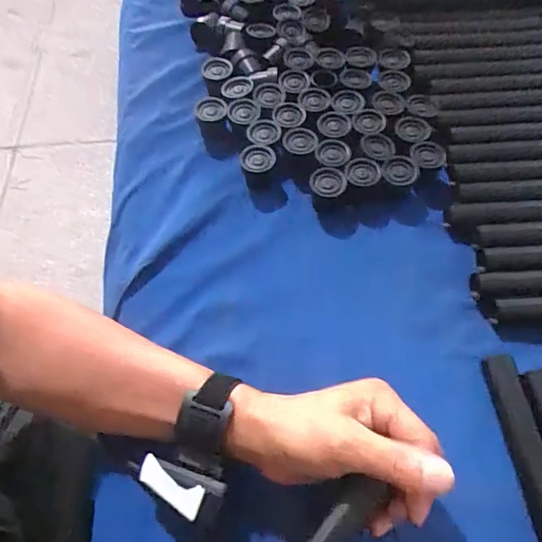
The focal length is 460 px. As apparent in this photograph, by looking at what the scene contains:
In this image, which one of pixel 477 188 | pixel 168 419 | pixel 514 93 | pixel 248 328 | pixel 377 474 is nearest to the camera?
pixel 377 474

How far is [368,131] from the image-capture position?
0.475 m

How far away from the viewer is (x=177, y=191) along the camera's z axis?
48.7cm

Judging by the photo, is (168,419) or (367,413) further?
(168,419)

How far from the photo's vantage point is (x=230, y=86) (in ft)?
1.651

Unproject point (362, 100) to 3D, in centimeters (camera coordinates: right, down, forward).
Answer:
(9.7, -18.1, 49.3)

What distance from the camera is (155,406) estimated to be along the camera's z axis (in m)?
0.326

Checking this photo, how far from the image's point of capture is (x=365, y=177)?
45.2 cm

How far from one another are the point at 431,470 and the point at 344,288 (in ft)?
0.672

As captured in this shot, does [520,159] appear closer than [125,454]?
No

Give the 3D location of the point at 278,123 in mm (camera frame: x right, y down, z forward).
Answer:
(8, -152, 479)

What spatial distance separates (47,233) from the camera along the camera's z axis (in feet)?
4.576

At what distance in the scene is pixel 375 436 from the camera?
27.5cm

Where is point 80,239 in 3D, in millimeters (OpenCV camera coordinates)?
(-564, -94, 1377)

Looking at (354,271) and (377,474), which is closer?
(377,474)

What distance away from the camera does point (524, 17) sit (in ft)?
1.949

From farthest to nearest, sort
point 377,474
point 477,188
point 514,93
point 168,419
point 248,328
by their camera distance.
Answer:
point 514,93 → point 477,188 → point 248,328 → point 168,419 → point 377,474

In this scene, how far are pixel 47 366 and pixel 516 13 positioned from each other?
26.03 inches

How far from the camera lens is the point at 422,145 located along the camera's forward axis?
46.9 centimetres

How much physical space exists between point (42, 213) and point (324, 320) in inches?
48.89

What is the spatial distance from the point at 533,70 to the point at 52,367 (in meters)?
0.586

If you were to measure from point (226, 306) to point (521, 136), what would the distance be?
1.174 ft

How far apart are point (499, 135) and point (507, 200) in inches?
3.30
